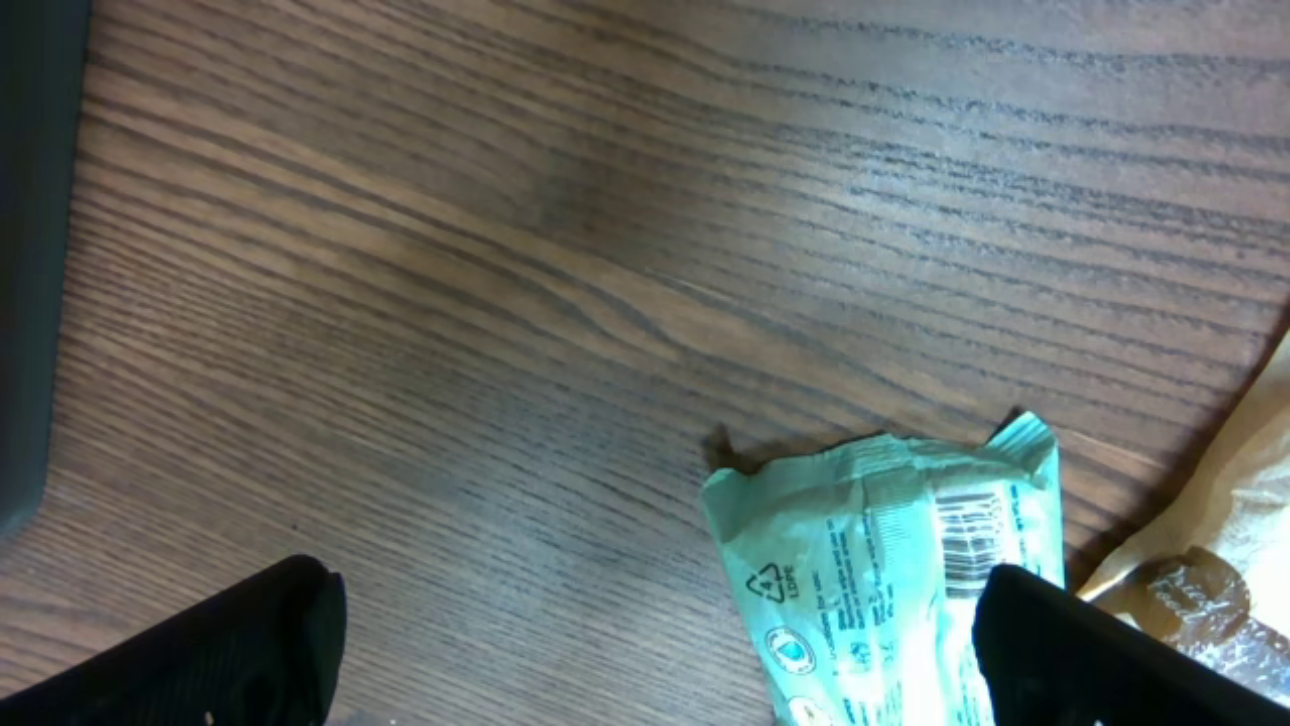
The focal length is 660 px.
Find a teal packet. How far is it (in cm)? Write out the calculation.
Pixel: (867, 531)
Endpoints: (741, 609), (1062, 560)
Size in the image = √((1062 - 741)² + (609 - 560)²) = 325 px
Physical size ≈ 7.3 cm
Depth = focal length · physical size / size in the image = 660 · 7.3 / 325 = 14.8 cm
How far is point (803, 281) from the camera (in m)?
0.153
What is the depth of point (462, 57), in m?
0.148
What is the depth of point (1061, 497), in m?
0.159
